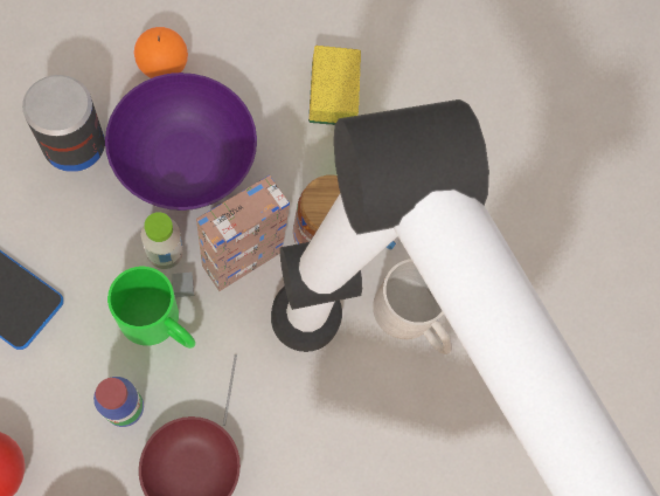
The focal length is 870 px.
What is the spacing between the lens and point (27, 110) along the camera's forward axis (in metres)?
0.953

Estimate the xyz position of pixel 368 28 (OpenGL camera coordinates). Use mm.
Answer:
(51, 292, -1156)

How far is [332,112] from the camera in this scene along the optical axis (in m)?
1.074

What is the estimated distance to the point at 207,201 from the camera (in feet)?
3.359

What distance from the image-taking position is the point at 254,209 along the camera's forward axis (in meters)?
0.882

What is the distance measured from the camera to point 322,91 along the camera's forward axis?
1.078m

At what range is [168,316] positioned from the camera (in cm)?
93.3

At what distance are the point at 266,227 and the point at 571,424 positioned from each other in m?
0.526

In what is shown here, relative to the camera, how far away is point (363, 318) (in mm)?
1034

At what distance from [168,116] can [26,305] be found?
0.924ft

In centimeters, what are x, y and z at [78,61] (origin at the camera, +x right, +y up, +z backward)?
(-31.5, 23.4, -109.8)

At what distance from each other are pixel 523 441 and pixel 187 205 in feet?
2.131

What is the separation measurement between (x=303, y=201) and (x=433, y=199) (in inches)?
20.66

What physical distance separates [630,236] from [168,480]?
636 mm

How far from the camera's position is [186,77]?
1.045m

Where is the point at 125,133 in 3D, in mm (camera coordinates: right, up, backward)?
(-244, 136, -1043)

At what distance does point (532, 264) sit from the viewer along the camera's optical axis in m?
1.077
